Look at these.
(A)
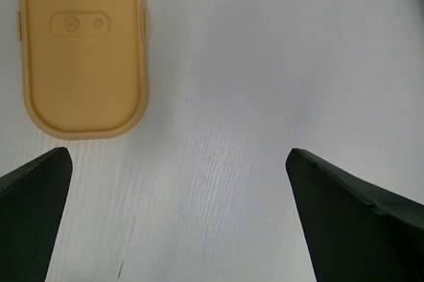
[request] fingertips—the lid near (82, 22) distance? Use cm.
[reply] 19.6
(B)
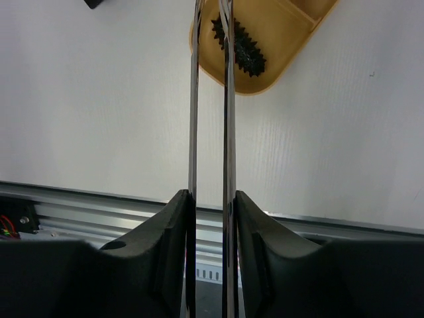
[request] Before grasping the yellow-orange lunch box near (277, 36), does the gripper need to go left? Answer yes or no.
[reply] no
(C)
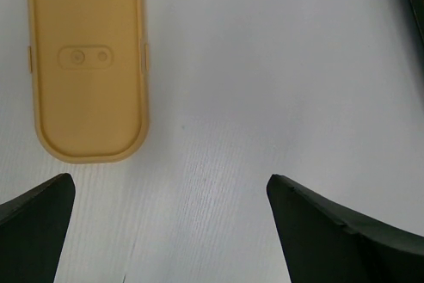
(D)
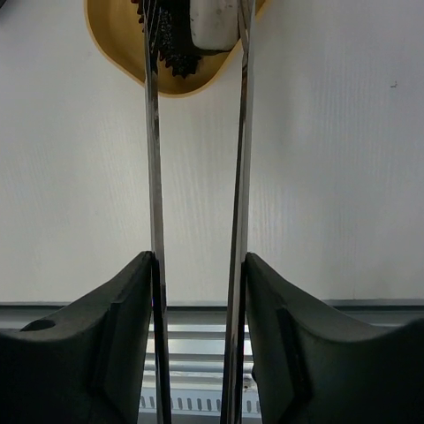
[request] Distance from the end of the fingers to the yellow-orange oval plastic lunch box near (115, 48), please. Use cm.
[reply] 18.3
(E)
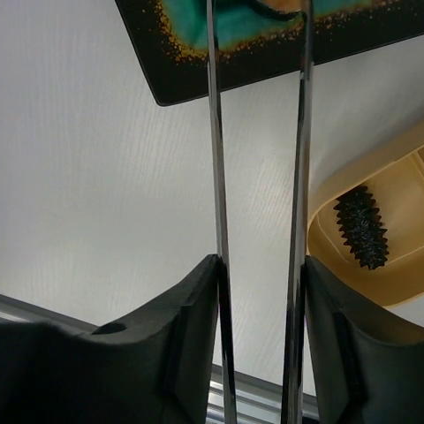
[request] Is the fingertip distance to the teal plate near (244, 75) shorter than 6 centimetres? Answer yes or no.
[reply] no
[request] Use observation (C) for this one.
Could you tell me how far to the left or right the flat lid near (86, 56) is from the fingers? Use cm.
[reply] 7.9 to the left
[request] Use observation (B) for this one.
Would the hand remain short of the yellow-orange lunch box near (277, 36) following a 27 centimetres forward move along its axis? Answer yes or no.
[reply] no
